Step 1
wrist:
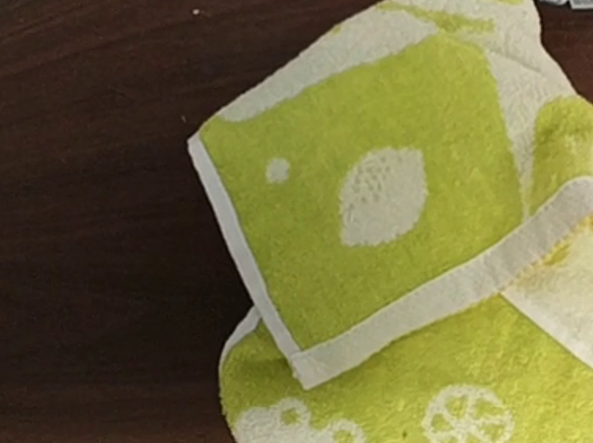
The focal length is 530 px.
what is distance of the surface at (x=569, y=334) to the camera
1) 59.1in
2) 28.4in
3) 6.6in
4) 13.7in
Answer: 3
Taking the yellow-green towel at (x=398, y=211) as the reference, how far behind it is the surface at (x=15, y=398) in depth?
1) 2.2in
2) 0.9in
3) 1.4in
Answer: 1
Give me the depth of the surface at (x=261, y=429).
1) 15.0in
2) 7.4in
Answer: 2
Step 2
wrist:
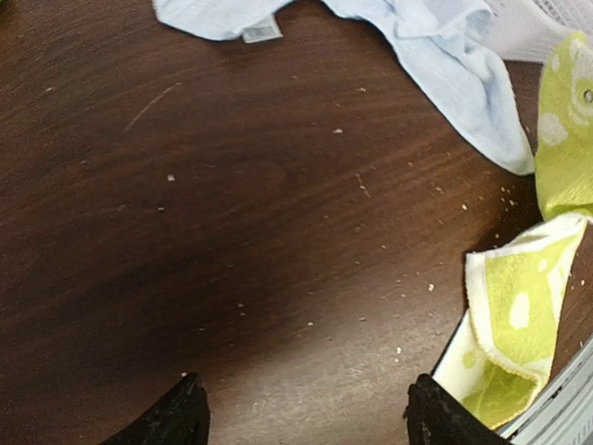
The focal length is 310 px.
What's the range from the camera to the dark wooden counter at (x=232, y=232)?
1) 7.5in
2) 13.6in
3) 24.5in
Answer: 1
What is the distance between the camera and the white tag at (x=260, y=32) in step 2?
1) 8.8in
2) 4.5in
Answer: 1
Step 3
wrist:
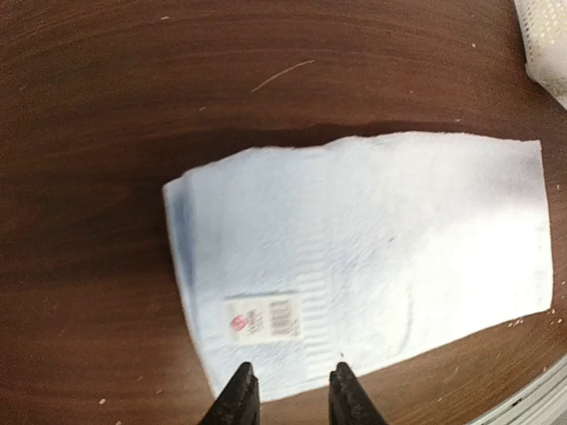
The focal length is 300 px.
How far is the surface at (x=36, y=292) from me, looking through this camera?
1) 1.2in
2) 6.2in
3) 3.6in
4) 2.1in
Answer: 2
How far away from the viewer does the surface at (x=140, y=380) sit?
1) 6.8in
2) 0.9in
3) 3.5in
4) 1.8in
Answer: 1
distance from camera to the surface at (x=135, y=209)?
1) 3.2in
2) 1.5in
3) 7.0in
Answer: 3
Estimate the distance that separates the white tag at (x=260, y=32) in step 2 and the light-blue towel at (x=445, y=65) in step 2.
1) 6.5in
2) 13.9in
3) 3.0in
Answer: 1
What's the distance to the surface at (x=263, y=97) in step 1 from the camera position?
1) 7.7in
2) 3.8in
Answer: 1
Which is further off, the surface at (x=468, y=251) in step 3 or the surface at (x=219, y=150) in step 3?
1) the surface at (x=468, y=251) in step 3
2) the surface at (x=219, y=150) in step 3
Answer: 1
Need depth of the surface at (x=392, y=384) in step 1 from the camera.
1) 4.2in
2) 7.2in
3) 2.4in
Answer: 2
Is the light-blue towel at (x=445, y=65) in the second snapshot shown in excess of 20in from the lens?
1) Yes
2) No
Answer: 2
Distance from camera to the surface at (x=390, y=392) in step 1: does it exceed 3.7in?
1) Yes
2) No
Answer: 1
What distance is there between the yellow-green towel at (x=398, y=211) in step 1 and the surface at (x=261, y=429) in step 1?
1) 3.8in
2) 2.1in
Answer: 1
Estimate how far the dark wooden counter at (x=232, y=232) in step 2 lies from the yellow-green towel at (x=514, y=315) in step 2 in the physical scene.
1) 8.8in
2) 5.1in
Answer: 1
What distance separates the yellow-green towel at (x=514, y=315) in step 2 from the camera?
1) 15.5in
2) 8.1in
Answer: 2
